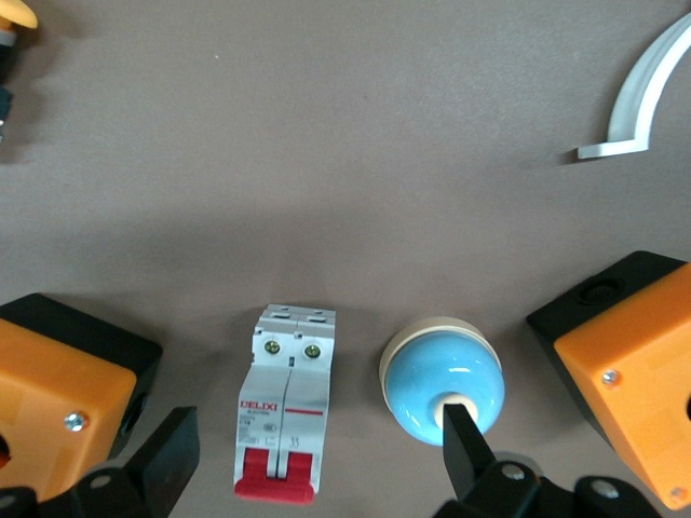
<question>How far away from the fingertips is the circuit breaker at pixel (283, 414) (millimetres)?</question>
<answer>15 millimeters</answer>
